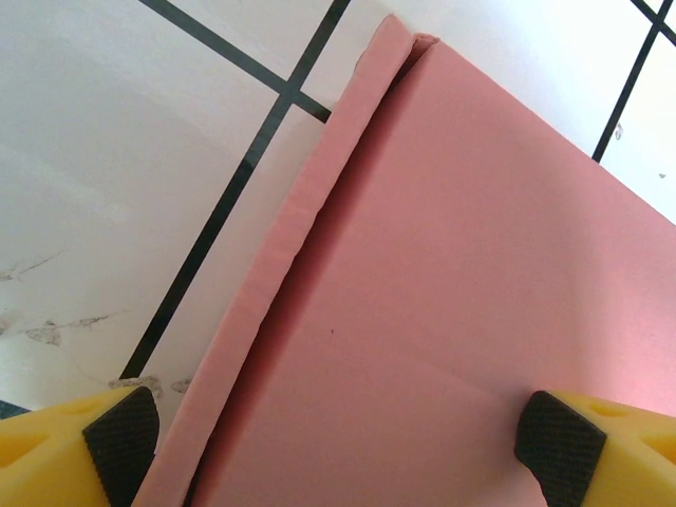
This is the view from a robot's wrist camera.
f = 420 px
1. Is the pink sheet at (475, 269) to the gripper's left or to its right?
right
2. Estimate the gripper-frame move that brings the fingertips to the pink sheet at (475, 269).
0.033 m to the right, then 0.023 m up, then 0.024 m forward
